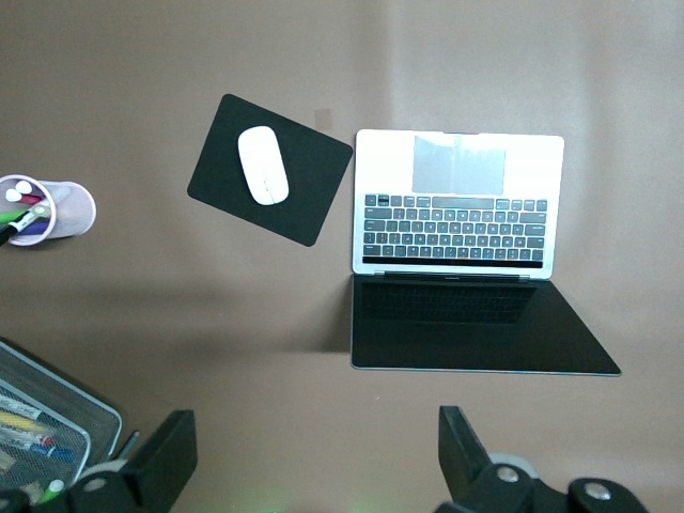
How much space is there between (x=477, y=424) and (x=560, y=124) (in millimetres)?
479

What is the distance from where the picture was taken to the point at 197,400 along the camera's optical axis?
26.15 inches

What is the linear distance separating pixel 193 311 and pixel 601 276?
0.631 metres

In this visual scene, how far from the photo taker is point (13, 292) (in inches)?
25.43

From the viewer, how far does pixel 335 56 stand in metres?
0.594

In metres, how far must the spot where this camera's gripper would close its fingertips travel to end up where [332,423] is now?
0.541

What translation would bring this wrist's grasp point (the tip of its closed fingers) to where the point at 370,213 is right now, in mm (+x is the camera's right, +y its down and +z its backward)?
(47, -133, -452)

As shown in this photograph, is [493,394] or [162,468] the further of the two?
[493,394]

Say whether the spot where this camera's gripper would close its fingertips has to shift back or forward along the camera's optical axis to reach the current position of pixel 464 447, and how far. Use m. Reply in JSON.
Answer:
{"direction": "back", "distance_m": 0.045}

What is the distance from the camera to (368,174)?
60.8 centimetres

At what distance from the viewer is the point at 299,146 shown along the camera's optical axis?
0.611 metres

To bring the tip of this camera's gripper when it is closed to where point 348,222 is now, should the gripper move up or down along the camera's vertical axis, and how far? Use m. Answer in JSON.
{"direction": "up", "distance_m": 0.120}

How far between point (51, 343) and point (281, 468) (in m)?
0.421

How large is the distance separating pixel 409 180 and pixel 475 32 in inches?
8.94

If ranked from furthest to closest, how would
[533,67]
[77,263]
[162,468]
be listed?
[77,263] > [533,67] > [162,468]

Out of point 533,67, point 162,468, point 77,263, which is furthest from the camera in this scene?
point 77,263

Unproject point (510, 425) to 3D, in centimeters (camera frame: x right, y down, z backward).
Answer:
(26.5, 26.5, -66.2)

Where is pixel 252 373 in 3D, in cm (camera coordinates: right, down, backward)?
(-14.7, 17.9, -65.7)

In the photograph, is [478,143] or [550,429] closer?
[478,143]

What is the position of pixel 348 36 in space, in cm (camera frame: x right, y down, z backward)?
(0.5, -32.1, -59.0)

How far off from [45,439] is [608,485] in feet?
2.542

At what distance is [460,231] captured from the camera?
618mm

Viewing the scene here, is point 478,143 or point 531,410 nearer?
point 478,143

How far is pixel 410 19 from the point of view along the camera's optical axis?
585 mm

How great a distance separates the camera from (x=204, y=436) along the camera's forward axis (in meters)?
0.672

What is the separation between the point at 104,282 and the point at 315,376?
14.27 inches

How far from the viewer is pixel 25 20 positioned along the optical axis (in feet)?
1.946
